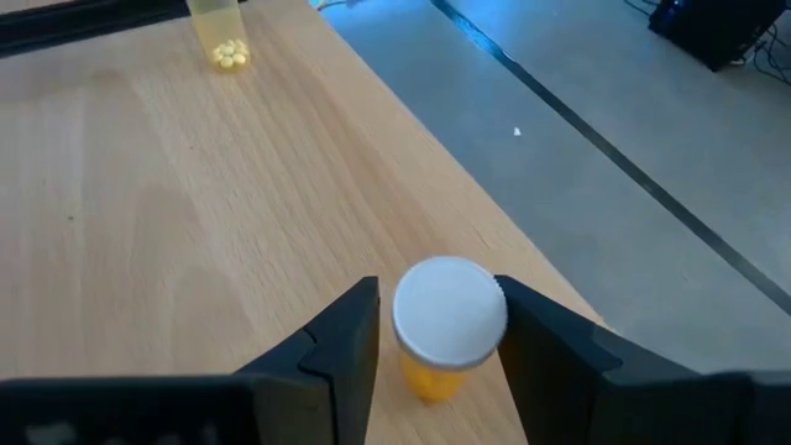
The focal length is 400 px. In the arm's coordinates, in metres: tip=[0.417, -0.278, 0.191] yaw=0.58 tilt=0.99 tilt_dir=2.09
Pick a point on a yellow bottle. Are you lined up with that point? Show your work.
Yellow bottle: pixel (448, 324)
Where the gripper would land if lowered vertically: (442, 290)
Error right in the image ≈ -0.003 m
Error up in the image ≈ -0.015 m
Image right, in the arm's axes = (cos(yaw), sin(yaw)) = (cos(0.58), sin(0.58)) = (0.836, 0.548)
Image up, in the arm's axes = (-sin(yaw), cos(yaw)) = (-0.548, 0.836)
Move = error right · image right + error up · image up = -0.003 · (0.836, 0.548) + (-0.015) · (-0.548, 0.836) = (0.006, -0.014) m
Target = tip + move = (0.417, -0.278) + (0.006, -0.014) = (0.423, -0.292) m
Distance to move = √(0.006² + (-0.014)²) = 0.015 m
Lined up (within 0.02 m)? 0.015 < 0.02, so yes
